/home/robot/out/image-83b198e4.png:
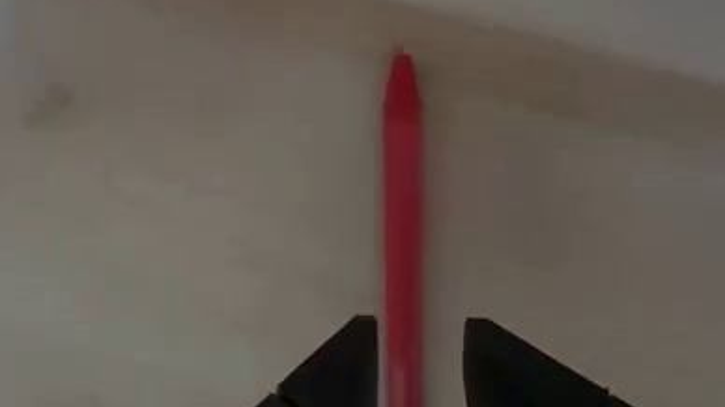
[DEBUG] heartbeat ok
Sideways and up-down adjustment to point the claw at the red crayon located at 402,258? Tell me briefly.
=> Approximately 0.2 inches to the left and 0.3 inches up.
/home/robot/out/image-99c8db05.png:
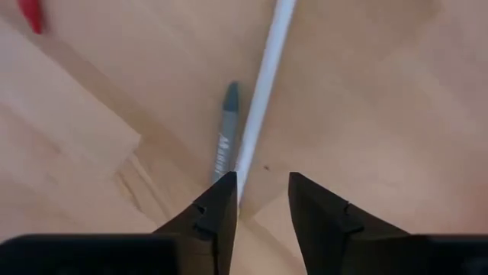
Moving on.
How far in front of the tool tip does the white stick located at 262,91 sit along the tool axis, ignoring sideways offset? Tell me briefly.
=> 1.0 inches in the pointing direction.
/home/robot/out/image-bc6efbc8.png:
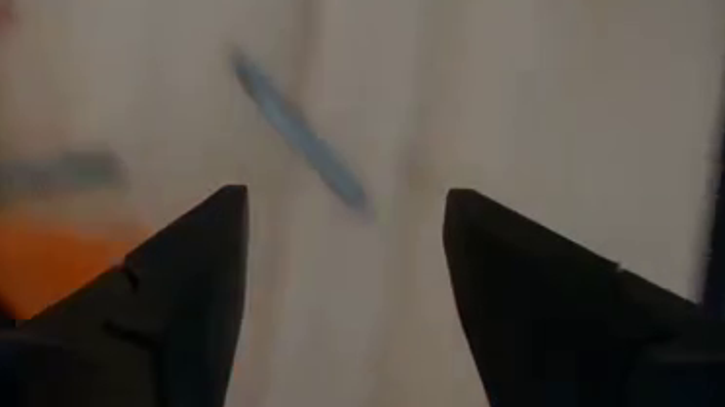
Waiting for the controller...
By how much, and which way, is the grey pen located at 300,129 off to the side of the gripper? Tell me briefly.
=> It comes to 0.4 inches to the left.
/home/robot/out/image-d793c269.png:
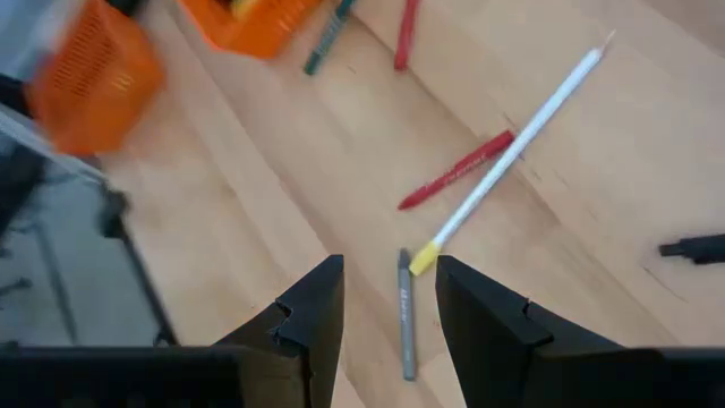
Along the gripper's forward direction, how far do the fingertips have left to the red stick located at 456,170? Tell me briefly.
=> 5.5 inches forward.
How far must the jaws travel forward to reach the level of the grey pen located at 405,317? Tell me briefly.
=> 4.5 inches ahead.
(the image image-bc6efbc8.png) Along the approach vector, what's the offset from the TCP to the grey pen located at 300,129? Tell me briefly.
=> Something like 6.5 inches.
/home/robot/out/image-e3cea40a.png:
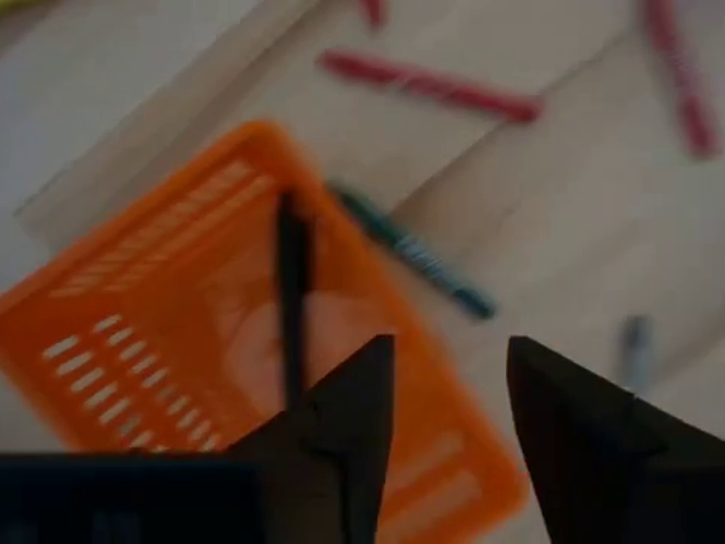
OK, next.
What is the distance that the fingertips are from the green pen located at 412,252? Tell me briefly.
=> Around 3.9 inches, I'd say.
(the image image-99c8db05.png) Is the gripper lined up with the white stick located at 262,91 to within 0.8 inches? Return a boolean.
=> false
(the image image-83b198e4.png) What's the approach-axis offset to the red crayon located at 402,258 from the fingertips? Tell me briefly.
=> 0.9 inches ahead.
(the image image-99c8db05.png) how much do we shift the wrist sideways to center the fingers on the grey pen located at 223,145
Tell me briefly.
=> 0.8 inches to the left, more or less.
